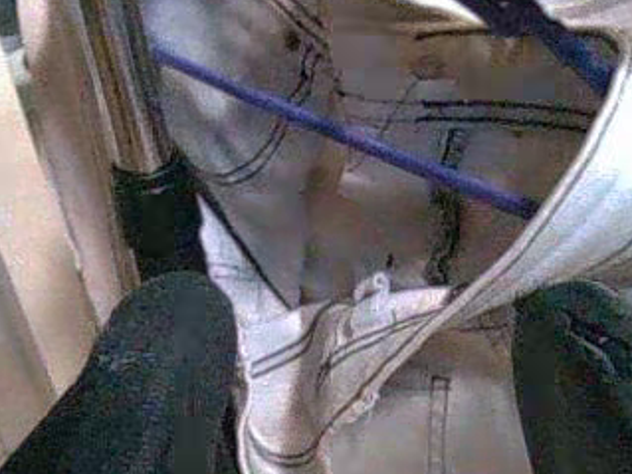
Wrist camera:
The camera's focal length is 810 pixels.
> camera to the point at 175,365 distance pls
(in mm) Just the number.
77
> How far off is the point at 0,240 from the point at 165,385? (in mm) Just the number.
730
> how far away is the point at 417,70 from the camera in this shot
(in mm) Just the number.
330
> Estimate the distance between the camera and the point at 365,183. (in mm) Just the number.
368
> Compare the depth of the point at 165,385 and the point at 310,231. Which is farther?
point at 310,231
> Report the depth value at the point at 0,240. (in mm) Just the number.
748
> What depth would a depth sensor at the camera report for the point at 129,8? (in mm) Just the number.
258
